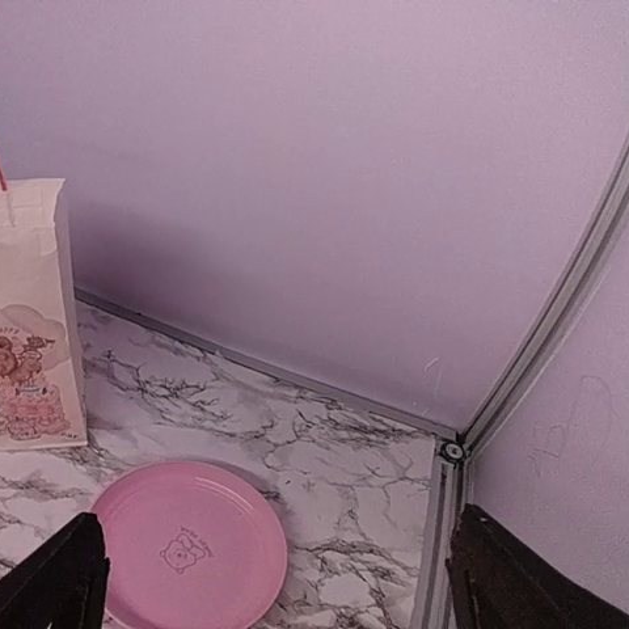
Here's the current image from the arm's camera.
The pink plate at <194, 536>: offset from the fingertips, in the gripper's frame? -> left 8.1 cm, down 29.6 cm, forward 21.0 cm
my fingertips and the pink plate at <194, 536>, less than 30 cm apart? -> no
